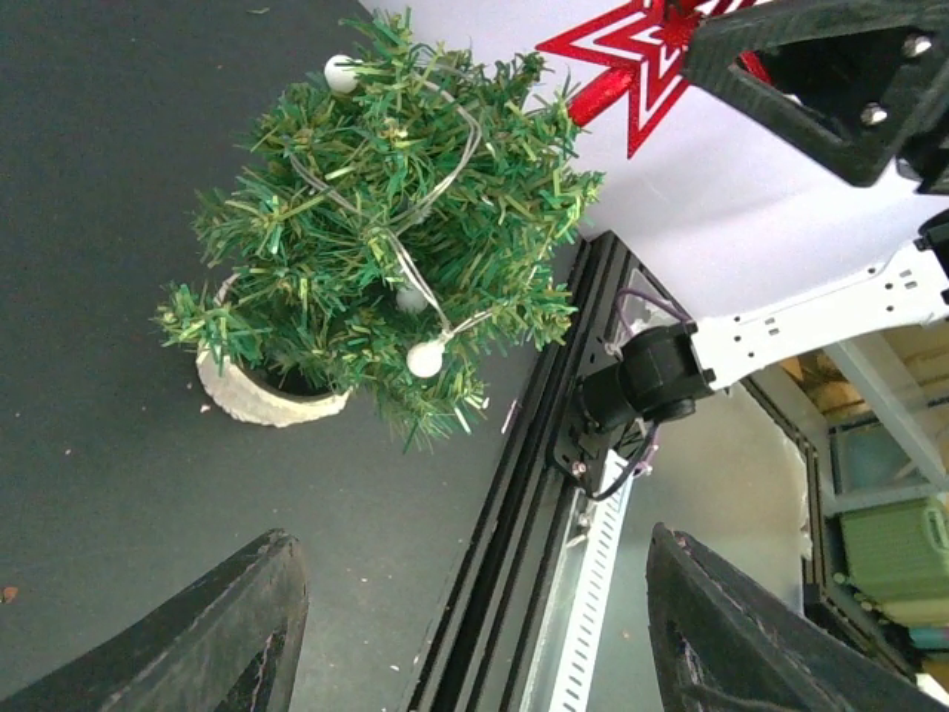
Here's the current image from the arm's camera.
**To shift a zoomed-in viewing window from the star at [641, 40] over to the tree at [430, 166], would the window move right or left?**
Left

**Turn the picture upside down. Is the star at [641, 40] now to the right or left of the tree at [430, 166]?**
Left

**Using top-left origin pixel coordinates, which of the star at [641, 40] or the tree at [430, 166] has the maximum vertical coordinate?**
The tree

